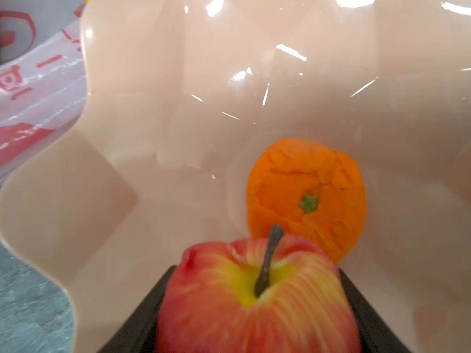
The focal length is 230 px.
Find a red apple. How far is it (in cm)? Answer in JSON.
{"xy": [215, 317], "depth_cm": 6.0}
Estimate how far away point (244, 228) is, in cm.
15.7
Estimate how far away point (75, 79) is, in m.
0.123
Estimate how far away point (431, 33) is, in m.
0.123
